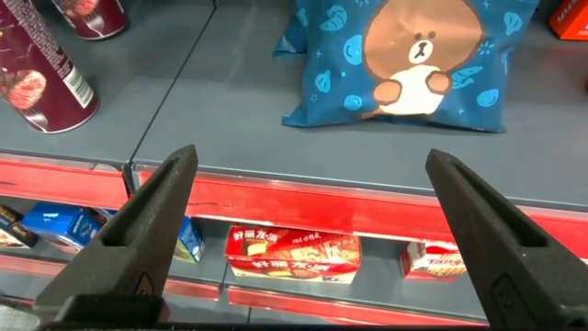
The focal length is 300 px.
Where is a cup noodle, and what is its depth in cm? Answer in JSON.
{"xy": [270, 252], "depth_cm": 52.9}
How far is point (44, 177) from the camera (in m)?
0.28
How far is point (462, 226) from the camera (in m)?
0.10
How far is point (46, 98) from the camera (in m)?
0.27
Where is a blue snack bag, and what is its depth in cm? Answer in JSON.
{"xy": [409, 56], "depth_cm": 22.2}
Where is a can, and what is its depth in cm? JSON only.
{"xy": [95, 17], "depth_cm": 36.1}
